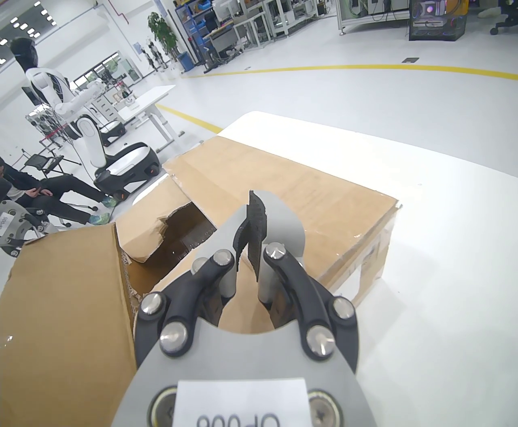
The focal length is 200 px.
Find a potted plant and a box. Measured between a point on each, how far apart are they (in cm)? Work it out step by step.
Potted plant: at (162, 33), depth ≈ 491.7 cm
Box: at (73, 292), depth ≈ 19.8 cm
Gap in the image plane ≈ 524.0 cm
Depth gap = 491.7 − 19.8 = 471.9 cm
Distance = √(gap in the image plane² + depth gap²) = √(524.0² + 471.9²) = 705.2 cm
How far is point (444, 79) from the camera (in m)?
1.30
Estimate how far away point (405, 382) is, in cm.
18.3
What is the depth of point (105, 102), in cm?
365.6
